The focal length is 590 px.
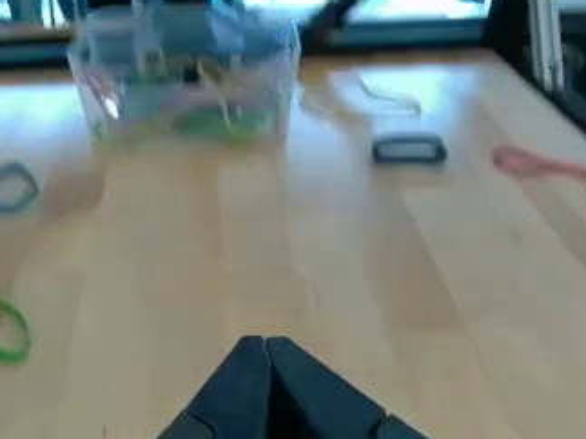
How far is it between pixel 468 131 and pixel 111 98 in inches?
12.71

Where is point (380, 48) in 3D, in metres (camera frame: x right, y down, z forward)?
(0.097, -0.198, 0.725)

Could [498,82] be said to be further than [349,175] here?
Yes

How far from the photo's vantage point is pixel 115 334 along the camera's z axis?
33.7 cm

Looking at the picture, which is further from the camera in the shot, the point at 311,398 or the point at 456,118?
the point at 456,118

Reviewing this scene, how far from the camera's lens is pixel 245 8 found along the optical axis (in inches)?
24.92

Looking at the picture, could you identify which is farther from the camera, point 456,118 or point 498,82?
point 498,82

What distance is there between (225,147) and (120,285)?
195 millimetres

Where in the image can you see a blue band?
(9, 189)

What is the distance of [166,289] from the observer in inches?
14.64

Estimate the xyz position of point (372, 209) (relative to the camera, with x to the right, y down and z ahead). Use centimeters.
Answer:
(5.8, -0.7, 45.9)

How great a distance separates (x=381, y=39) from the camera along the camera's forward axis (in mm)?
723

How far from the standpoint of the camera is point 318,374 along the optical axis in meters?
0.088

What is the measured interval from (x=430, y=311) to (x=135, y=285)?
18.6cm

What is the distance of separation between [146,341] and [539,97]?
1.590 feet

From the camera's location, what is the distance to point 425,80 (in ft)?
2.183

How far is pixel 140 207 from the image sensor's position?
1.463 ft

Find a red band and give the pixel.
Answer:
(525, 164)

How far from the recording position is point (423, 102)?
61.8 cm

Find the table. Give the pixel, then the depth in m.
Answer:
(334, 276), 0.393 m
